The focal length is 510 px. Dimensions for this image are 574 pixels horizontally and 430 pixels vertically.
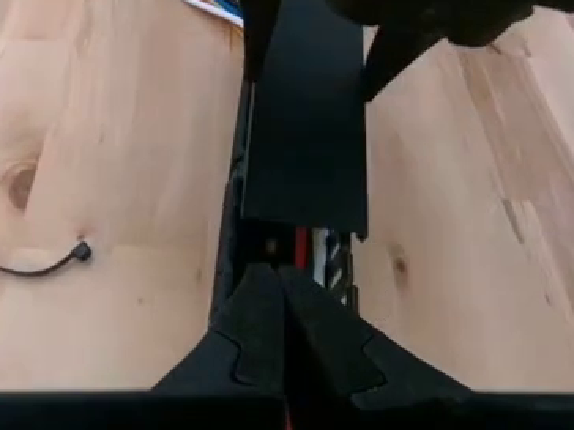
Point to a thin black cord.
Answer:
[81, 252]

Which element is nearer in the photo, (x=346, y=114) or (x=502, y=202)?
(x=346, y=114)

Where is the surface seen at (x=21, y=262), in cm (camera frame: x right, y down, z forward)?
(-11.9, 2.1, 21.8)

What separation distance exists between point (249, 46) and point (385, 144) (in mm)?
124

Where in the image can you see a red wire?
(300, 248)

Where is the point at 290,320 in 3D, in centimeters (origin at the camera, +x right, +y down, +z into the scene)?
(0.0, 1.7, 8.4)

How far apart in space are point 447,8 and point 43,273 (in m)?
0.19

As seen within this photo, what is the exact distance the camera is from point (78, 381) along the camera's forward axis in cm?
19.6

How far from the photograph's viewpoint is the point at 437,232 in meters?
0.27

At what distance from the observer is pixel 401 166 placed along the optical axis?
29.2 cm

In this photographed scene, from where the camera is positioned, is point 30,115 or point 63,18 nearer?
point 30,115

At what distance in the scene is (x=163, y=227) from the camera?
0.793ft

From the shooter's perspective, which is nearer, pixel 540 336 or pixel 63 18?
pixel 540 336

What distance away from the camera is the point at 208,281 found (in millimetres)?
231

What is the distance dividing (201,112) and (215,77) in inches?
1.20

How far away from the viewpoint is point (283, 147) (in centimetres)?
20.1

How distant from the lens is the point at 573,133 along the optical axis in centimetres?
33.6

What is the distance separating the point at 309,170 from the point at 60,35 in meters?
0.20

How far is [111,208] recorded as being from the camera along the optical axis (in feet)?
0.79
